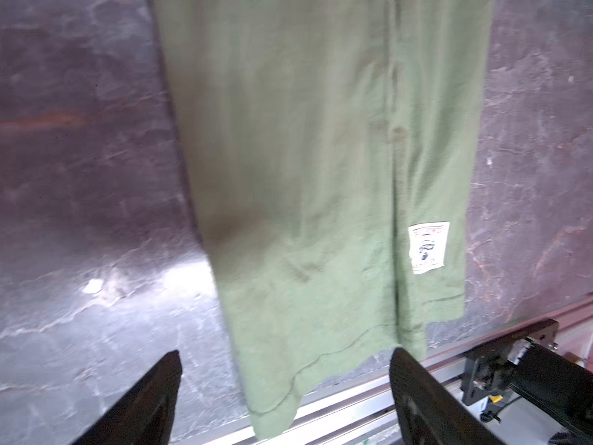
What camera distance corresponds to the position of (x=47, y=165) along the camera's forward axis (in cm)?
10.6

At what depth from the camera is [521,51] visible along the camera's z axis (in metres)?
0.231

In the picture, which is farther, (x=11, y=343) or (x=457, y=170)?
(x=457, y=170)

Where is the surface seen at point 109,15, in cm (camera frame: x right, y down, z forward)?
(-8.1, -8.4, 10.5)

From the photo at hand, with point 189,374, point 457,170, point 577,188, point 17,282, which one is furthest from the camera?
point 577,188

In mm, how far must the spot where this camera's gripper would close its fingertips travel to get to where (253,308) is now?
77

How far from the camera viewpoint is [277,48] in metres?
0.136

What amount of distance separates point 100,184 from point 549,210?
0.456m

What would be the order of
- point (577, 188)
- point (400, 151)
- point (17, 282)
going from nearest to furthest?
point (17, 282) < point (400, 151) < point (577, 188)

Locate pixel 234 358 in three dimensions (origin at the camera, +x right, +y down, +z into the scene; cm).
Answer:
(-4.2, 8.6, 16.8)

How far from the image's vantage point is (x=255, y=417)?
6.37 inches

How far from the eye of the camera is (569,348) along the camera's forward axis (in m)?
0.466

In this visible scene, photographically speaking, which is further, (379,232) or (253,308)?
(379,232)

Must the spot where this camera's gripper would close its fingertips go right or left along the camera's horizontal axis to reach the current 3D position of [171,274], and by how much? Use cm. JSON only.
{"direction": "left", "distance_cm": 6.6}

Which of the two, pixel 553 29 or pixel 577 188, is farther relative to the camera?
pixel 577 188

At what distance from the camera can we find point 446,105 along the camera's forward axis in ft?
0.660

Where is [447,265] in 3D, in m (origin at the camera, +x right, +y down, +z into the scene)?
(0.141, 0.038, 0.240)

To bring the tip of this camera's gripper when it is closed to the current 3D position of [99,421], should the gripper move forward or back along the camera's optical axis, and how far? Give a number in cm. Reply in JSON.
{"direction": "back", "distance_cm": 3.3}

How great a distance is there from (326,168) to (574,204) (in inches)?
15.65

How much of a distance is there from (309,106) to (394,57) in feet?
0.229

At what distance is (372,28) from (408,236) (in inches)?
5.46

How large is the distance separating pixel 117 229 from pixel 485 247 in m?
0.331

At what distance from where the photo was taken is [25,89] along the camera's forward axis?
0.098m

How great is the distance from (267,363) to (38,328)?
0.414 ft

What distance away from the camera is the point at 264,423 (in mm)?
162

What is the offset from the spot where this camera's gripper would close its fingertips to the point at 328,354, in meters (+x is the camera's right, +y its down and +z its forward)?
(0.030, 0.046, 0.103)

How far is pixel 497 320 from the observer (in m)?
0.327
